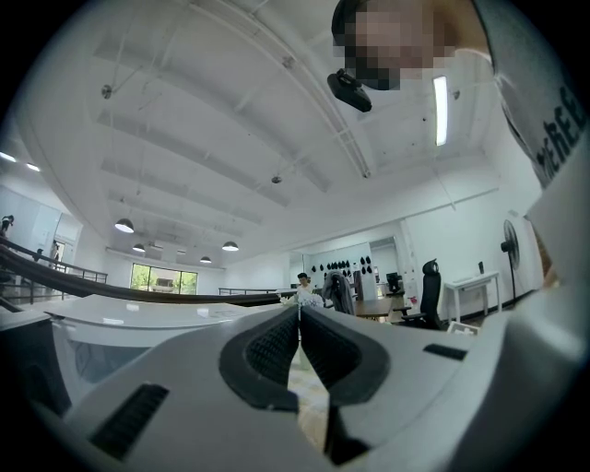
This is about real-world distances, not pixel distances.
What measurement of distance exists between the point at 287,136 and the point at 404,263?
4.361 meters

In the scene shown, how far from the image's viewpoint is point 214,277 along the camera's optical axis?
17.886 ft

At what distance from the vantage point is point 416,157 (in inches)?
91.96

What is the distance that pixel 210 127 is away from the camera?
1984 mm

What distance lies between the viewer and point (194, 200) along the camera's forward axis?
11.824 ft

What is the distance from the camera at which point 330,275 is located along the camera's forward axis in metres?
1.003

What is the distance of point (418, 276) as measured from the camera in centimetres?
211.6

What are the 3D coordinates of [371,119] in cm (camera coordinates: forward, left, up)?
(170.0, -122.3, 191.0)

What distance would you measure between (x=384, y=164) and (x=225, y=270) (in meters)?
7.256

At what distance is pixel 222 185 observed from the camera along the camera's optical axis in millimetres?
3479

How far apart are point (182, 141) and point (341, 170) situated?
12.189 ft

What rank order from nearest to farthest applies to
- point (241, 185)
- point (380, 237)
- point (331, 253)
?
point (241, 185) < point (380, 237) < point (331, 253)

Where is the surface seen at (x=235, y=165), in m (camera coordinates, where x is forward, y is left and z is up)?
(2.988, 1.485, 1.714)

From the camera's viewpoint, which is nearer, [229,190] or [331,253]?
[229,190]

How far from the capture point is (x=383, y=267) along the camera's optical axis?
4.640 metres

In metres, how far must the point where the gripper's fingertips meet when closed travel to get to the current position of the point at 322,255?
5.736

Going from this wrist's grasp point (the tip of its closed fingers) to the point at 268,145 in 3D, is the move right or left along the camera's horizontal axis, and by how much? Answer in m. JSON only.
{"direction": "left", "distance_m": 0.541}

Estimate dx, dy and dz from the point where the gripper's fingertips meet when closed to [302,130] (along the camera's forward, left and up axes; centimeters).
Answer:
(212.4, -10.2, 204.0)

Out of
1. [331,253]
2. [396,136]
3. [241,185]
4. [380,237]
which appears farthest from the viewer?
[331,253]

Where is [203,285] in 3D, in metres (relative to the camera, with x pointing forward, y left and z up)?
(5.034, 3.951, -2.081)

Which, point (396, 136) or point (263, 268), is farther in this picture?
point (263, 268)

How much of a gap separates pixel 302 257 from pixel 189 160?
15.909 feet

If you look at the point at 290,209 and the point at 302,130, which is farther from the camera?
the point at 290,209

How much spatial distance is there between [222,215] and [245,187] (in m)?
1.698

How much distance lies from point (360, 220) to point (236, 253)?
5217mm

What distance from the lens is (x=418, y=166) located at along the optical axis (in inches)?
92.97

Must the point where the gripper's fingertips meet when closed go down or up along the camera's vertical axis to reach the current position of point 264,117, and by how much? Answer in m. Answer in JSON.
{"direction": "up", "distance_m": 2.122}
